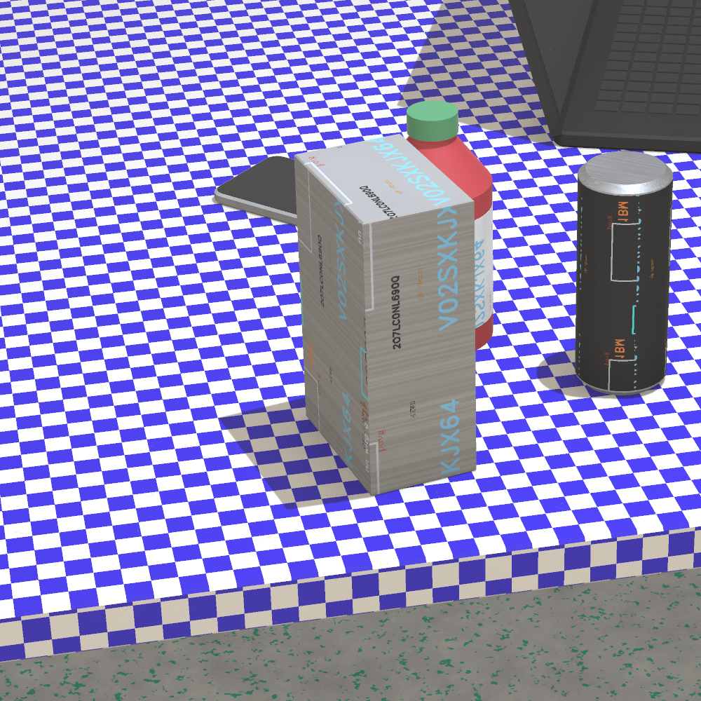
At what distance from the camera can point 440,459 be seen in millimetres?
1340

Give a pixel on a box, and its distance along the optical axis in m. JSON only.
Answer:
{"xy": [388, 311], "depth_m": 1.284}

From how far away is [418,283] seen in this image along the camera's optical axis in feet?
4.21

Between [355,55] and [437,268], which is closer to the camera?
[437,268]

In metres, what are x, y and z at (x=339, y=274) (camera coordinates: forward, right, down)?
(1.304, -0.006, -0.040)

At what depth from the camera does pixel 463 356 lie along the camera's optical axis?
1316 mm

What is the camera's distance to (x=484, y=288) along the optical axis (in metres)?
1.46

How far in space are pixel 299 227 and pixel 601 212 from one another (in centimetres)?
16.8

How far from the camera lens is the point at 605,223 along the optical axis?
53.82 inches

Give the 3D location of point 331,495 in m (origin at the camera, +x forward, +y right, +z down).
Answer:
(1.335, -0.010, 0.079)

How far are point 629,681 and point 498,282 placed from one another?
1.19 metres

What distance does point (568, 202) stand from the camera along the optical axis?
165.0cm

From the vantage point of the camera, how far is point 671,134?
5.615ft

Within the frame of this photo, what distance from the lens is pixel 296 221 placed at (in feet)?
5.34

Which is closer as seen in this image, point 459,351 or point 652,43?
point 459,351

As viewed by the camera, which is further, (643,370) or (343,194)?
(643,370)

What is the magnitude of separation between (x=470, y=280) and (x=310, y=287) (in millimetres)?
103

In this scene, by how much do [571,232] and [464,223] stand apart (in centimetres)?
34.2
